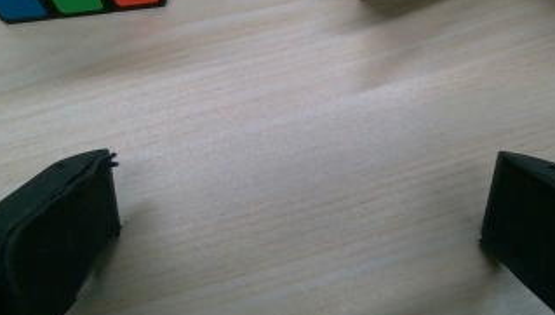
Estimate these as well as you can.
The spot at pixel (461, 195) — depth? Approximately 10.3 centimetres.
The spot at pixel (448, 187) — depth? Approximately 10.3 centimetres.
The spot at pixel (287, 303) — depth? Approximately 9.1 centimetres.
